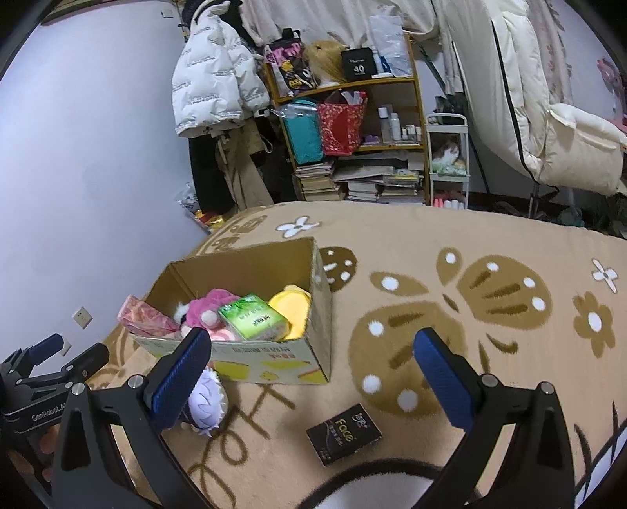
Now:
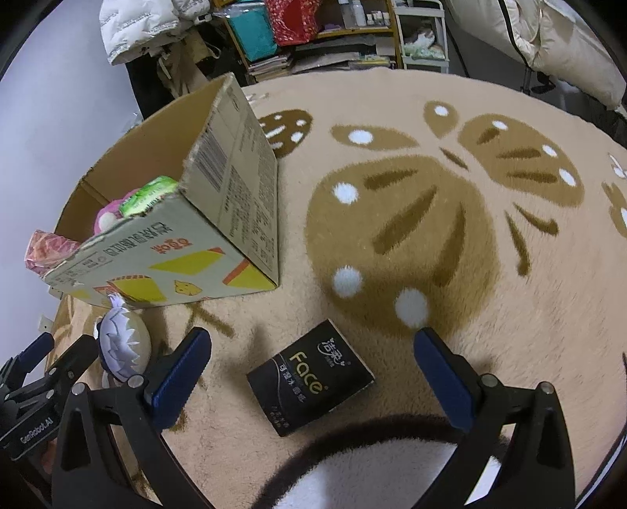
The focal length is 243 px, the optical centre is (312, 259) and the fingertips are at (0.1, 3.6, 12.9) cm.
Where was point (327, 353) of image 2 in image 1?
[357, 420]
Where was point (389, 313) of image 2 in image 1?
[394, 403]
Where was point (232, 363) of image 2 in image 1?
[294, 424]
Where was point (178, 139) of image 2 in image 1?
[264, 270]
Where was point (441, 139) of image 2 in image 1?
[445, 287]
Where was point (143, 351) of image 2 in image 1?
[225, 409]
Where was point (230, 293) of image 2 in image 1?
[296, 382]
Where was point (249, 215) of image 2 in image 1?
[322, 342]
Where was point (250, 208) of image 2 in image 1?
[323, 338]
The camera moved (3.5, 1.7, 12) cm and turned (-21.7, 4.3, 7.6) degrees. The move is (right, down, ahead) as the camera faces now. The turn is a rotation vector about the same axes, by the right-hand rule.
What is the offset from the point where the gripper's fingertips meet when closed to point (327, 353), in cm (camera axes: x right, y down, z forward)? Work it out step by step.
In image 1: (357, 420)
Lens distortion: too large to triangulate
Depth ~ 12.7 cm
Right of the camera ~ 0.8 cm
Down from the camera ~ 5.2 cm
Offset = (right, down, depth) - fingertips = (0.8, 5.2, 12.7) - (0.1, 3.6, 12.9) = (0.7, 1.6, -0.2) cm
Between the fingers? maybe
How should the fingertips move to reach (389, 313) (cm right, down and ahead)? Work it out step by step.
In image 1: (394, 403)
Lens distortion: too large to triangulate
Depth ~ 14.7 cm
Right of the camera ~ 4.9 cm
Down from the camera ~ 3.5 cm
Offset = (right, down, depth) - fingertips = (4.9, 3.5, 14.7) - (0.1, 3.6, 12.9) = (4.8, -0.1, 1.8) cm
Between the fingers? no
